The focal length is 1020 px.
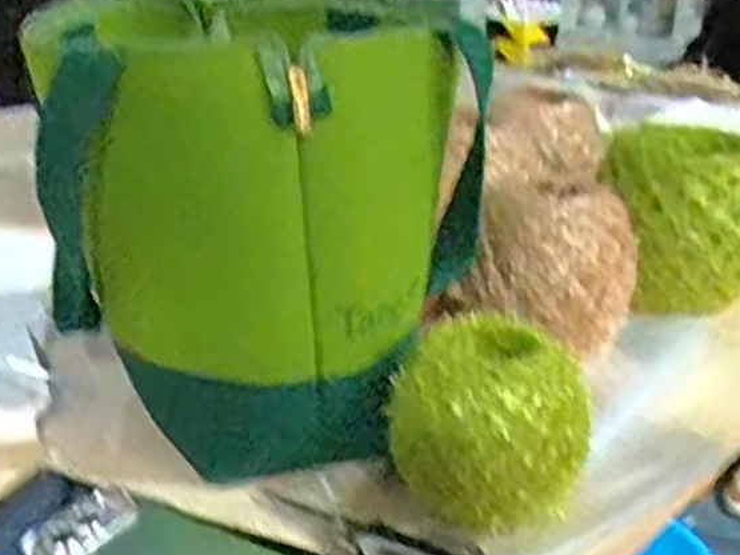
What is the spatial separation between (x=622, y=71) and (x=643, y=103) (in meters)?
0.122

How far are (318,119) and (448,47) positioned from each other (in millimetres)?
110

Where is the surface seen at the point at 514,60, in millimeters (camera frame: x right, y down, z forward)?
(320, -481, 2281)

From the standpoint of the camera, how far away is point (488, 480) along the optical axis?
597mm

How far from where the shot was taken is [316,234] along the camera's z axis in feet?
2.058

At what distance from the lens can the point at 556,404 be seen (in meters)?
0.610

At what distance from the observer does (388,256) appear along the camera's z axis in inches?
27.16

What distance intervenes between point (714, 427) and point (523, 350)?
31.3 centimetres

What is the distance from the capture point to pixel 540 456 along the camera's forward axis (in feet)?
2.004

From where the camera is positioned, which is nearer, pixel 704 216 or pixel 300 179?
pixel 300 179

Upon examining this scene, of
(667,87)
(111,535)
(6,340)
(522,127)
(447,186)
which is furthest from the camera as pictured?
(667,87)

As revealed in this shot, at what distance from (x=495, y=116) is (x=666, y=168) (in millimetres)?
205

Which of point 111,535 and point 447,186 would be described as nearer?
point 111,535

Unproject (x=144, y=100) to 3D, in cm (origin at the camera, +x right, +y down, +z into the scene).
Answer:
(-13.8, -10.8, 62.7)

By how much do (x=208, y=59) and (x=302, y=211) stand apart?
10.4 cm

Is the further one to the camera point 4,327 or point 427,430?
point 4,327

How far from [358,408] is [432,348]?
0.060 metres

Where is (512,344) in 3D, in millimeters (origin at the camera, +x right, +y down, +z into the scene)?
(91, 43, 652)

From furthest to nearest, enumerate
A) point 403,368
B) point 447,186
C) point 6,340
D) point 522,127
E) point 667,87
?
point 667,87
point 522,127
point 6,340
point 447,186
point 403,368

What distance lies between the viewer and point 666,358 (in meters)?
0.862

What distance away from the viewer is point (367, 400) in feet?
2.089

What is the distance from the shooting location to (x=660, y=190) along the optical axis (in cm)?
93.7

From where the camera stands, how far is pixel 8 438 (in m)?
0.694
